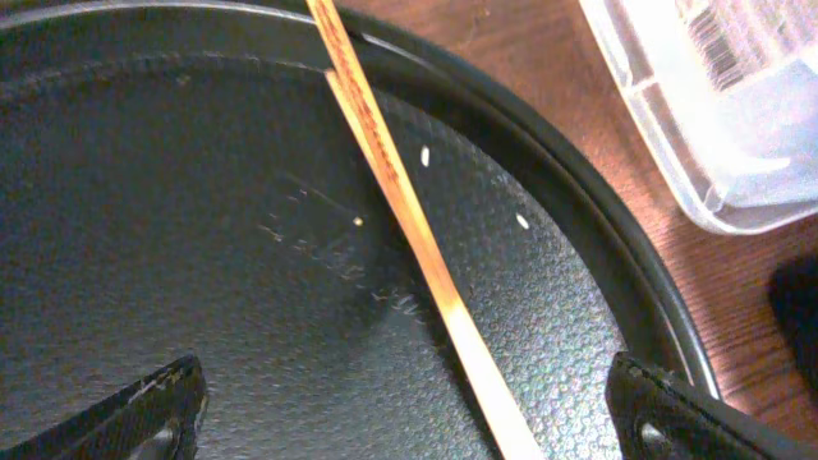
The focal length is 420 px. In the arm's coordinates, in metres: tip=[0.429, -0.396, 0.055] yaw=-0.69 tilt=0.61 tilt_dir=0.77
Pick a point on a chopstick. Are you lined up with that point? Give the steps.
Chopstick: pixel (492, 408)
Where the gripper would land if lowered vertically: (394, 348)
Gap right in the image ≈ 0.035 m
Gap up in the image ≈ -0.020 m
Image right, in the arm's axes = (cos(yaw), sin(yaw)) = (cos(-0.69), sin(-0.69)) = (0.771, -0.637)
Image up, in the arm's axes = (-sin(yaw), cos(yaw)) = (0.637, 0.771)
Move = gap right × image right + gap up × image up = 0.035 × (0.771, -0.637) + (-0.020) × (0.637, 0.771) = (0.014, -0.038) m
Goal = tip + move = (0.429, -0.396) + (0.014, -0.038) = (0.443, -0.434) m
Length of the move = √(0.014² + (-0.038)²) = 0.040 m
Lined up (within 0.02 m)? 0.040 ≥ 0.02, so no
